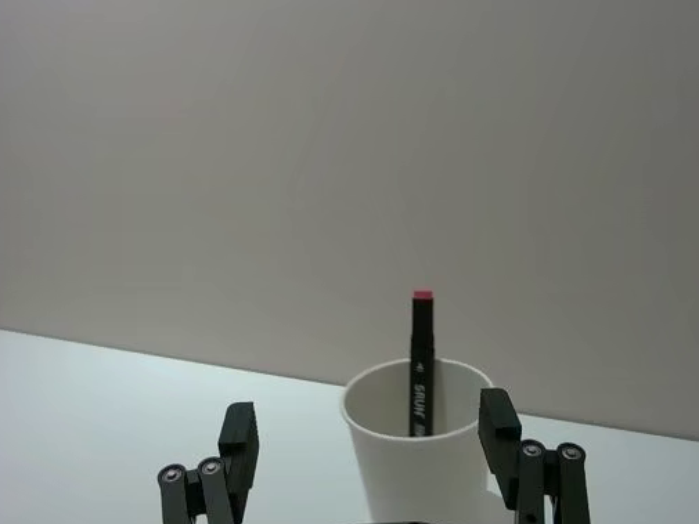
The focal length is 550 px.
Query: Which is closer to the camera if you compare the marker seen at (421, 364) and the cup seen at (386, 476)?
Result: cup
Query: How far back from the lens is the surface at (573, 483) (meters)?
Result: 0.13
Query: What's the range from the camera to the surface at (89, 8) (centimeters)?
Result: 52
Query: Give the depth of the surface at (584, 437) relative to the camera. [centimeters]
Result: 43
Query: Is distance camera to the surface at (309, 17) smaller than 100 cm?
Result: Yes
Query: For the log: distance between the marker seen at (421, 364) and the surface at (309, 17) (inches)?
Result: 12
